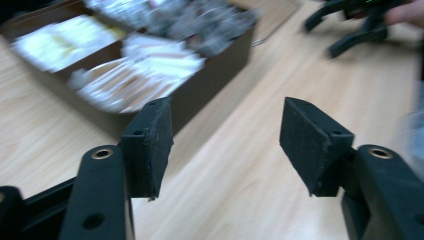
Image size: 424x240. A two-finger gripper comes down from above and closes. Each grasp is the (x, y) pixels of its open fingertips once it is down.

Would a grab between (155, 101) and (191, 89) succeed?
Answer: No

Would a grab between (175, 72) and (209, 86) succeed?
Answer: Yes

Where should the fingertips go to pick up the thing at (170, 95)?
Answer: [[191, 67], [210, 75]]

